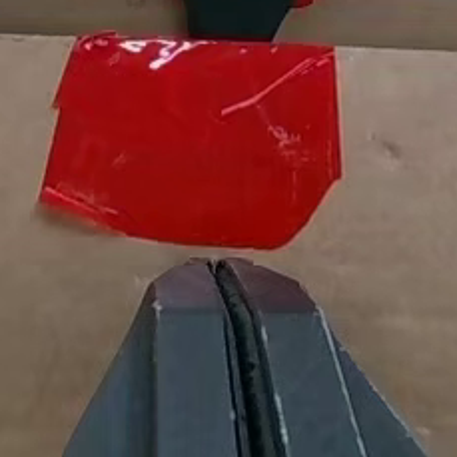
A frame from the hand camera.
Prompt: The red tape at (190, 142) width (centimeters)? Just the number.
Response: 4.3

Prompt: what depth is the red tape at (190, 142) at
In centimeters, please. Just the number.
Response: 12.0

